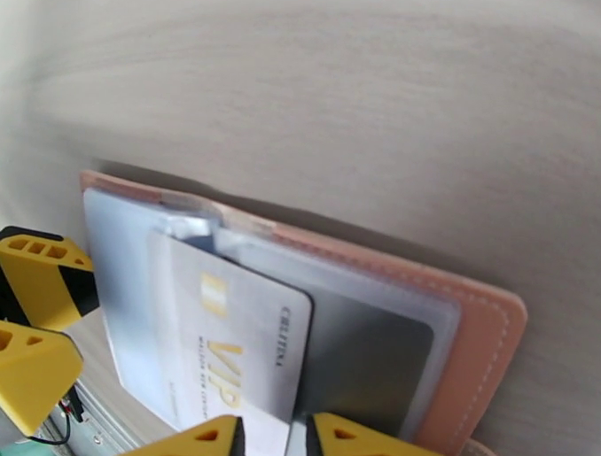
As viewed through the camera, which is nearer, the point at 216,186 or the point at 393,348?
the point at 393,348

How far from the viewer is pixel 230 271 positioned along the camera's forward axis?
0.088 m

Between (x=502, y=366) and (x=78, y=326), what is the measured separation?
23.5cm

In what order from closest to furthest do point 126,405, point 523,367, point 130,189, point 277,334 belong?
1. point 523,367
2. point 277,334
3. point 130,189
4. point 126,405

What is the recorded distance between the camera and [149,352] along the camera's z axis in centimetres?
12.0

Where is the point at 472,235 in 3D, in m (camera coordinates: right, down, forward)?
(0.032, 0.001, 0.064)

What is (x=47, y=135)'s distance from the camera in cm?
16.3

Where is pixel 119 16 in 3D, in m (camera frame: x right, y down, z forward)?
(-0.063, -0.077, 0.105)

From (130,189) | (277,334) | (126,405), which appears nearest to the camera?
(277,334)

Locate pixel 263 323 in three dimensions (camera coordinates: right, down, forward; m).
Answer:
(-0.009, 0.023, 0.087)

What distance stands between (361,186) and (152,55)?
0.077 meters

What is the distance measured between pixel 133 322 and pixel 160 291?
29 mm

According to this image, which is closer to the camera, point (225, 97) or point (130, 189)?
point (225, 97)

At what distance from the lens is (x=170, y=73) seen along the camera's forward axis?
97 millimetres

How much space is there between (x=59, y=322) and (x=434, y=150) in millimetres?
173

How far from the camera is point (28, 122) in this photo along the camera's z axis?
0.590 ft

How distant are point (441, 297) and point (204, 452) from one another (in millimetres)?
58

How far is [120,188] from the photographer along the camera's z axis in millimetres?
115

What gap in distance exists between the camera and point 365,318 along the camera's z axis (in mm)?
74

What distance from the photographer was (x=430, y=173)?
0.216 feet

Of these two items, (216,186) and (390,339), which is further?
(216,186)

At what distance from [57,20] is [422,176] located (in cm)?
18.8

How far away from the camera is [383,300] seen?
0.232 ft
